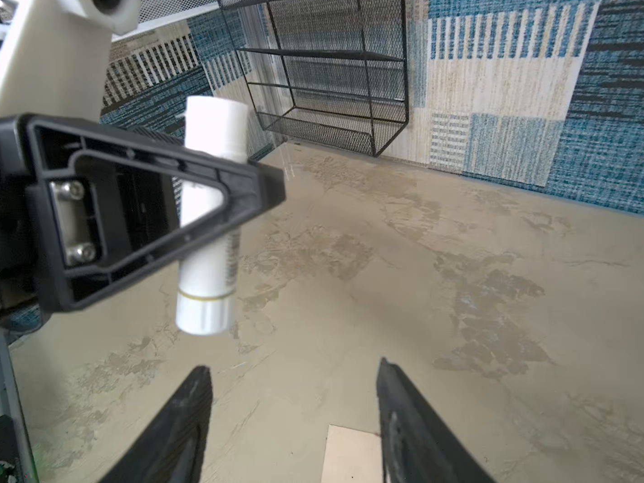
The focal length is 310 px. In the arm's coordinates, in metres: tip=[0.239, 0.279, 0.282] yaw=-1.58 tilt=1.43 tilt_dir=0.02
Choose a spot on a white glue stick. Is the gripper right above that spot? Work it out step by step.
White glue stick: pixel (211, 282)
Going straight down, the gripper lands: below the image
Offset right in the image ≈ -0.031 m
Offset up in the image ≈ 0.037 m
Image right, in the arm's axes = (cos(yaw), sin(yaw)) = (cos(-1.58), sin(-1.58)) = (-0.009, -1.000)
Image up, in the arm's axes = (-sin(yaw), cos(yaw)) = (1.000, -0.009)
Move = offset right × image right + offset up × image up = -0.031 × (-0.009, -1.000) + 0.037 × (1.000, -0.009) = (0.037, 0.031) m
Goal = tip + move = (0.239, 0.279) + (0.037, 0.031) = (0.276, 0.310) m
Distance to move = √(0.037² + 0.031²) = 0.048 m
Lined up (within 0.02 m)? 0.048 ≥ 0.02, so no
